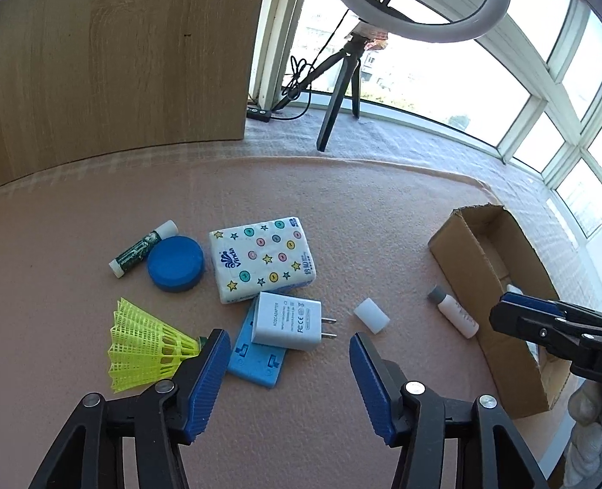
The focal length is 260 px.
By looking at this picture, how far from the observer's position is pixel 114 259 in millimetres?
195

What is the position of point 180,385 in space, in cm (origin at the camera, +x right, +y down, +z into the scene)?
(-4.0, 4.6, 7.1)

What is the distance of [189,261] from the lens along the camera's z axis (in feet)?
0.66

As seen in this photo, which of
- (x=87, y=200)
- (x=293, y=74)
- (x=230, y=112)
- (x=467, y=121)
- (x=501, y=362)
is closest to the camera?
(x=501, y=362)

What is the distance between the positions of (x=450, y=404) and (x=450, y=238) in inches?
9.47

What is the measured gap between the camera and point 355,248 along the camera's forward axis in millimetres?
269

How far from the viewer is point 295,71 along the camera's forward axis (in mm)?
363

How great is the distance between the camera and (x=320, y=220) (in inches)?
11.06

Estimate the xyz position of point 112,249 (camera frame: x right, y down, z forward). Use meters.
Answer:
(-0.175, 0.001, 0.200)

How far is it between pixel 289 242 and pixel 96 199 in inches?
8.95

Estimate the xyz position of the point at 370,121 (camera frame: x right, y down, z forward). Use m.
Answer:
(0.148, -0.265, 0.506)

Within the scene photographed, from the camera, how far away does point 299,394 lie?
0.17 m

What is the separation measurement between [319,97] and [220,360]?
516mm

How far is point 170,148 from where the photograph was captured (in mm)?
303

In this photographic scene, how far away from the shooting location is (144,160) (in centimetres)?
28.0

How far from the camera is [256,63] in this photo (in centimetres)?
36.8

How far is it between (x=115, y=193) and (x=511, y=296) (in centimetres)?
39.1

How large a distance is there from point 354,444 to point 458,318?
0.16 meters

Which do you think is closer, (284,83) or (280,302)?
(280,302)

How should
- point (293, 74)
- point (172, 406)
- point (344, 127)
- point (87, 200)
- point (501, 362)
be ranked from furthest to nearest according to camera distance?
point (344, 127) > point (293, 74) > point (87, 200) > point (501, 362) > point (172, 406)

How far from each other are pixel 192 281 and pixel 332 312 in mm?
119

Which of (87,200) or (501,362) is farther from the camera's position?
(87,200)

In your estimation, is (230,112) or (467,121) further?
(467,121)
